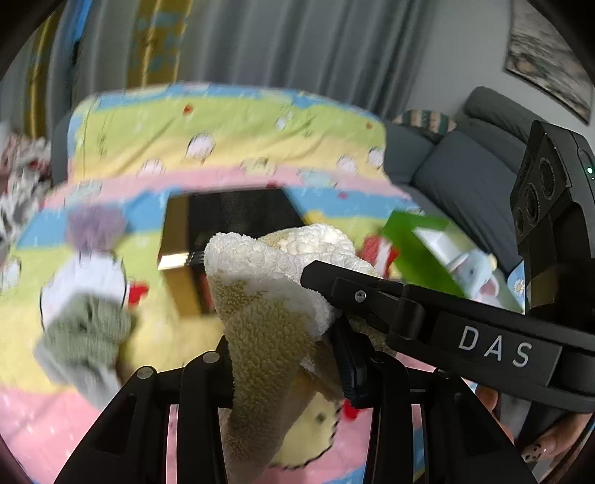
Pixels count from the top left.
1. i need the depth for the spot at pixel (186,114)
Use centimeters.
44.1
2. how about the spot at pixel (394,117), is it farther than 200 cm from the camera
Yes or no?
No
3. I need to know which is nearer the camera, the spot at pixel (213,139) or the spot at pixel (415,106).
spot at pixel (213,139)
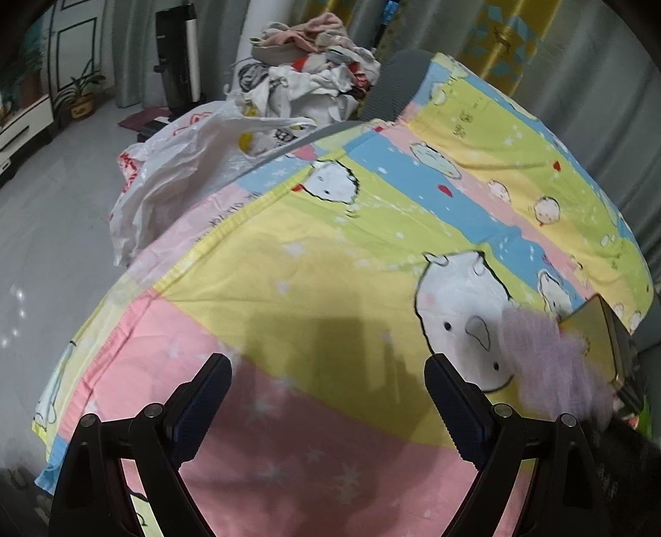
4. i need the depth for the spot at pixel (409,91)
Use centimeters.
42.7
5. how about the spot at pixel (193,398), is it farther than 3 cm from the camera
Yes or no?
Yes
6. I need to know which is nearer the camera, the spot at pixel (247,406) or the spot at pixel (139,230).
spot at pixel (247,406)
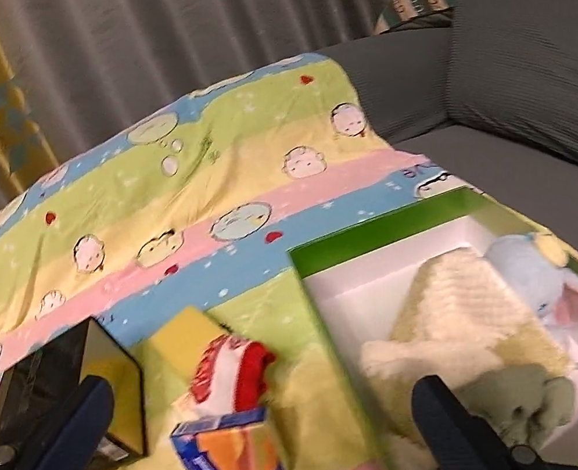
7. i need the depth for the spot at pixel (64,358)
Use centimeters.
25.7
8. how about the spot at pixel (40,137), is it farther than 160 cm from the camera
Yes or no?
No
9. I need to know which is nearer the camera, the spot at pixel (508,174) or the spot at pixel (347,248).
spot at pixel (347,248)
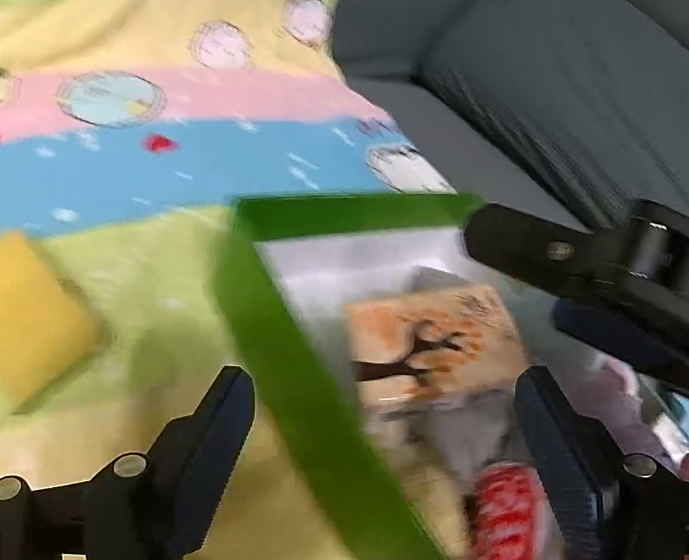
10. i need the depth for the spot at pixel (207,543)
Use centimeters.
17.9
11. how about the spot at pixel (415,342), is it farther than 40 cm from the camera
Yes or no?
No
12. I need to know which is nearer the camera, the spot at pixel (231,426) or the spot at pixel (662,43).
spot at pixel (231,426)
